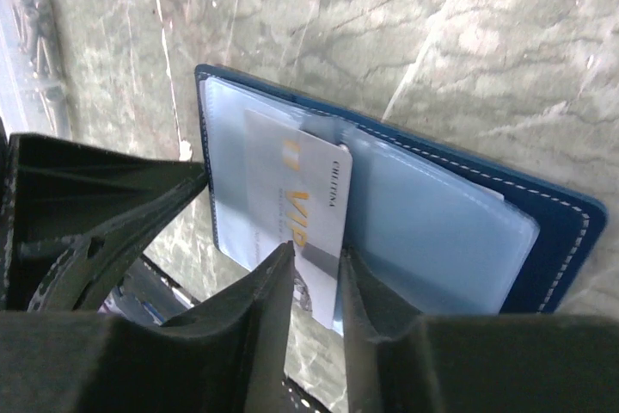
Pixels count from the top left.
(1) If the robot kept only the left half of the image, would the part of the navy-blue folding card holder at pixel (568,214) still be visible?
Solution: no
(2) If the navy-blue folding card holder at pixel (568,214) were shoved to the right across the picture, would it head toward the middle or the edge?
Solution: the edge
